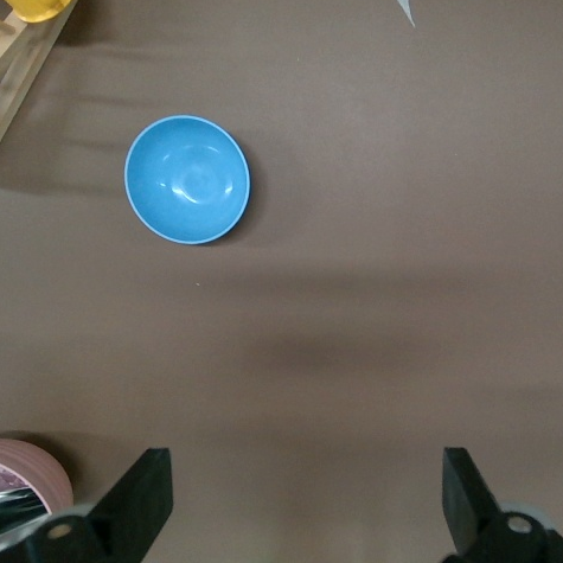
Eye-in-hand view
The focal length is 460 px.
- How far does the arm still need to advance before the fingertips are even with the blue bowl at <185, 172>? Answer in a sentence.
- It's 38.0 centimetres.
- Operator question: how far should I jog the arm left/right and up/down to center on the blue bowl at <185, 172>? Answer in a sentence.
- Jog 16.7 centimetres left and 15.8 centimetres up.
